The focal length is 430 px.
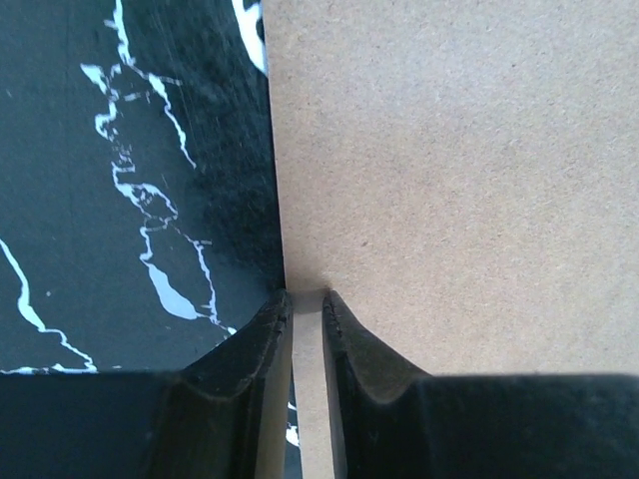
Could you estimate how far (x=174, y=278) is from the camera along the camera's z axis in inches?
5.35

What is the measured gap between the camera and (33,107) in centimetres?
10.1

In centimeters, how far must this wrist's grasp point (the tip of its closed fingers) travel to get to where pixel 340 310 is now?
3.3

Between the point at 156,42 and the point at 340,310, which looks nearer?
the point at 156,42

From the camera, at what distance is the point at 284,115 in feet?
0.367

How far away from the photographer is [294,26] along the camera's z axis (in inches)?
3.96

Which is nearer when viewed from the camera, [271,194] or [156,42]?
[156,42]

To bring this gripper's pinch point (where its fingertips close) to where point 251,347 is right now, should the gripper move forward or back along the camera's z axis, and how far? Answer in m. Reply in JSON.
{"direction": "back", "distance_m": 0.059}

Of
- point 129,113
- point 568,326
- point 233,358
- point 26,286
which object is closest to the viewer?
point 233,358

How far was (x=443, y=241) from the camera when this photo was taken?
146 millimetres

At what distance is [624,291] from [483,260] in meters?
0.075

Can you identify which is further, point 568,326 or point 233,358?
point 568,326

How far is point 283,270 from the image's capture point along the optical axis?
0.142m

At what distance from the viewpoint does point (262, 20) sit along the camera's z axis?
9.9cm

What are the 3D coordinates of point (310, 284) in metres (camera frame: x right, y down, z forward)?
(-0.003, 0.015, 0.147)

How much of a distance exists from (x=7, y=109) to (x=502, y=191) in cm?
13.9

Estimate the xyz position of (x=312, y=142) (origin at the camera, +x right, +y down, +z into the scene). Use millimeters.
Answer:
(-2, -26, 117)

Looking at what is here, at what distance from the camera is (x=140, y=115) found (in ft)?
0.348

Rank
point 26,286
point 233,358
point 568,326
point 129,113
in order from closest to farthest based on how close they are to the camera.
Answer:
point 233,358 → point 129,113 → point 26,286 → point 568,326

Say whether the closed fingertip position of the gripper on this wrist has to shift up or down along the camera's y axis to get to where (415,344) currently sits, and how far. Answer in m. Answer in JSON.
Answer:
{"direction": "down", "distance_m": 0.024}

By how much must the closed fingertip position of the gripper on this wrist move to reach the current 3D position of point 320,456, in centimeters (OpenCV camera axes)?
(0.5, 9.0, 6.5)

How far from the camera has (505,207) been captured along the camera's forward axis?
143 mm

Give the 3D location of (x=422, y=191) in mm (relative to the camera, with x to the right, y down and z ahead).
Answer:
(32, -15, 133)

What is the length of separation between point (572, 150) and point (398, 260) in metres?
0.064

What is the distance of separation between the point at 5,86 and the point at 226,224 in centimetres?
6.2

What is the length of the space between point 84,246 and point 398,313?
0.109 meters

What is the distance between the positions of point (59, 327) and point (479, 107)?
147 mm
